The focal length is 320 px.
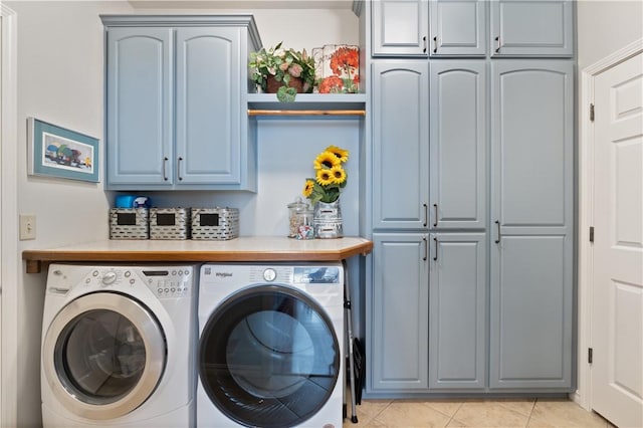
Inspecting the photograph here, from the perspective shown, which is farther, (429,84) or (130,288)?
(429,84)

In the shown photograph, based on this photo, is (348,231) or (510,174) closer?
(510,174)

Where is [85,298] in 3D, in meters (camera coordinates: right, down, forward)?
(-1.09, 0.39, 1.50)

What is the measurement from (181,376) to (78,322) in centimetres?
54

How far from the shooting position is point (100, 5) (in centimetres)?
206

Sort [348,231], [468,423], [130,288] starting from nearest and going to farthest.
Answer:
1. [130,288]
2. [468,423]
3. [348,231]

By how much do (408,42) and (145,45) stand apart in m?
1.66

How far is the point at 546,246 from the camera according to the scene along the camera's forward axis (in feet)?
6.56

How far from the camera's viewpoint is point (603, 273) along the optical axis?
188 centimetres

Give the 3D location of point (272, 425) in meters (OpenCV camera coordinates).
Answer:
(-0.24, 1.03, 1.57)

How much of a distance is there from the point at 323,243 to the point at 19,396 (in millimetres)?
1647

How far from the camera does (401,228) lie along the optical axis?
2.00 m

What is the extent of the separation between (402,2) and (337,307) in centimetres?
188

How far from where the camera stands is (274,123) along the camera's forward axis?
2.37 meters

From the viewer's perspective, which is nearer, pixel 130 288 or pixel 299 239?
pixel 130 288

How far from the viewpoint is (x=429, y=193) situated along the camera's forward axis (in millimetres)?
1997

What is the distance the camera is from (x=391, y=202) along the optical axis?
2004 mm

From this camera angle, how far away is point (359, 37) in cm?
238

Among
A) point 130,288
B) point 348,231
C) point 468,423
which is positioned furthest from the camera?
point 348,231

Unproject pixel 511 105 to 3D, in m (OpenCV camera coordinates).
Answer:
(1.18, -0.67, 2.00)

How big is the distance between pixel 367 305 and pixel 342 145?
1150mm

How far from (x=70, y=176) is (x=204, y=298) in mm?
1061

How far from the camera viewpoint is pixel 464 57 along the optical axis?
201 cm
